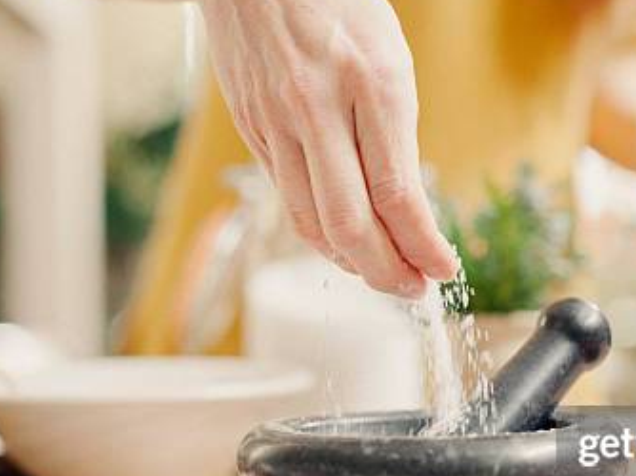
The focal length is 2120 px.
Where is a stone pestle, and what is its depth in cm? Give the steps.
Pixel: (541, 372)
Edge pixels: (471, 435), (600, 311)
Span in pixels = √((600 - 471)² + (435 - 311)²) = 179 px
Actual span ≈ 7.3 cm
Depth = focal length · actual span / span in pixels = 2120 · 7.3 / 179 = 86.5 cm
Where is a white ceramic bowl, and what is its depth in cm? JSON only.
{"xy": [132, 423], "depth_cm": 105.0}
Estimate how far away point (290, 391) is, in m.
1.094
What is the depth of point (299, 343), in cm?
117.3
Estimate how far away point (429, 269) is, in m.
0.848
